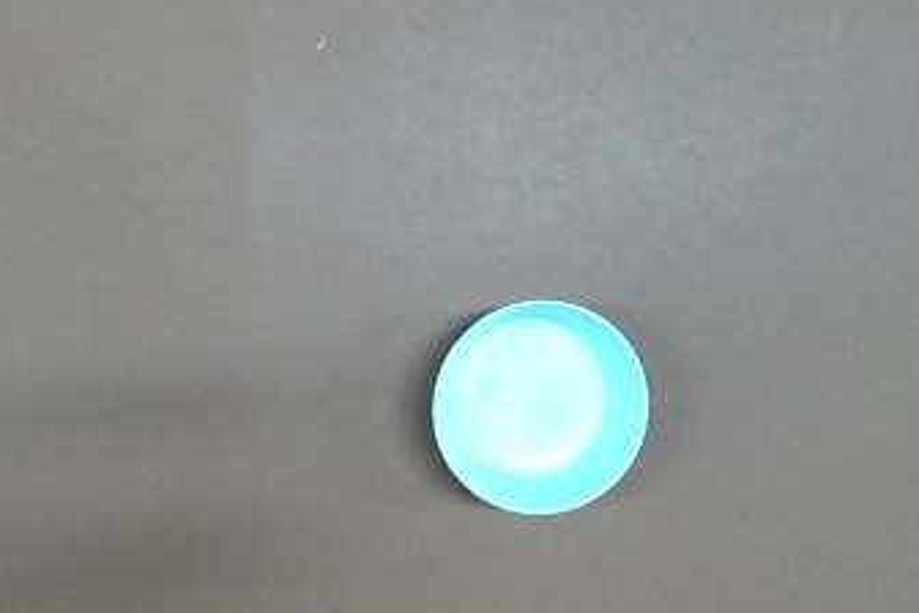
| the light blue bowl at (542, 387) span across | 12.2 cm |
